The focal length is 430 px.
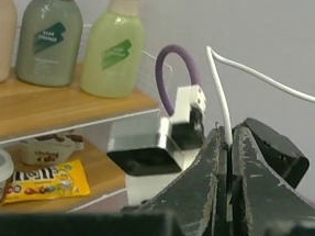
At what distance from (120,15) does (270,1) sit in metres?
0.25

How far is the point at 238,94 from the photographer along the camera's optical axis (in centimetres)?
76.9

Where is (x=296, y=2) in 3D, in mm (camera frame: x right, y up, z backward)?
(229, 192, -681)

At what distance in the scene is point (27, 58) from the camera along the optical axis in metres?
0.68

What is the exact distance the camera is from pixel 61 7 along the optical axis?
65.1 cm

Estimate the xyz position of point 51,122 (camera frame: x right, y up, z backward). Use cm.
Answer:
(-13.9, -0.4, -62.0)

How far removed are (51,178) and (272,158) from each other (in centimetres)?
47.0

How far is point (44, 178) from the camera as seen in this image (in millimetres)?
720

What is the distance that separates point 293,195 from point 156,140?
7.53 inches

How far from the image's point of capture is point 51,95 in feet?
2.25

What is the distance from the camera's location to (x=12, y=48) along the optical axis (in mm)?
677

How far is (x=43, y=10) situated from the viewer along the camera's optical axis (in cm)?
64.9

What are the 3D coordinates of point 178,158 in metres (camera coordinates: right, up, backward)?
(0.014, -0.026, -0.288)

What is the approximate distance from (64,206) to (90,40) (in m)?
0.27

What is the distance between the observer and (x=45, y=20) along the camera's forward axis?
2.140 feet

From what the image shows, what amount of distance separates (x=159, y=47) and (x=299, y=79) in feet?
0.85

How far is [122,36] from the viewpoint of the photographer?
67.0 cm
